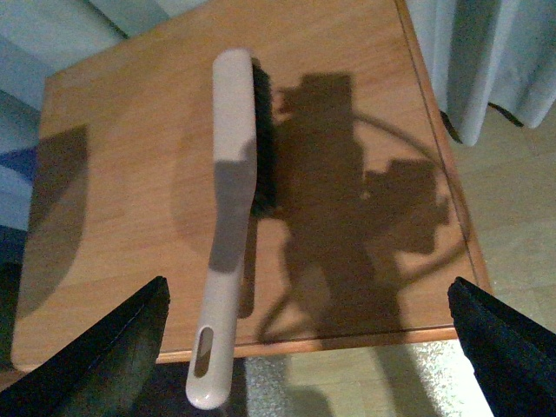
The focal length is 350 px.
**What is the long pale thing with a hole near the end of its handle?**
It is a brush with dark bristles.

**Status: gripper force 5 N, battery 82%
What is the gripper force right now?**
5 N

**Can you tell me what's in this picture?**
A pale-handled brush with dark bristles lies on a brown wooden surface, with shadows across it, pale curtain-like fabric behind and dark gripper parts at the bottom edges.

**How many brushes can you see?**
There is one brush.

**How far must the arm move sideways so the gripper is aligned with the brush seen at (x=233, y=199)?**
left by 4 centimetres

